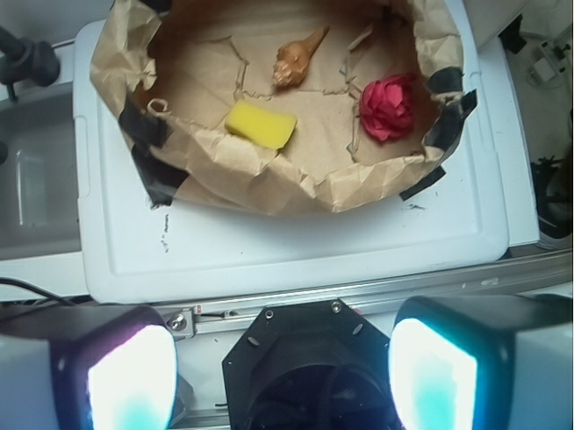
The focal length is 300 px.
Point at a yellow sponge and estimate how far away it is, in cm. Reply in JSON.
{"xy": [259, 125], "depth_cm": 25.7}
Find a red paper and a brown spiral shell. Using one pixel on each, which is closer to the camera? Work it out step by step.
Red paper: pixel (390, 107), depth ≈ 23.9 cm
Brown spiral shell: pixel (299, 58), depth ≈ 26.8 cm
Compare the depths: 23.9 < 26.8
Closer: red paper
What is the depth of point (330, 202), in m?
0.171
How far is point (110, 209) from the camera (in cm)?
29.0
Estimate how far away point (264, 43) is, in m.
0.292
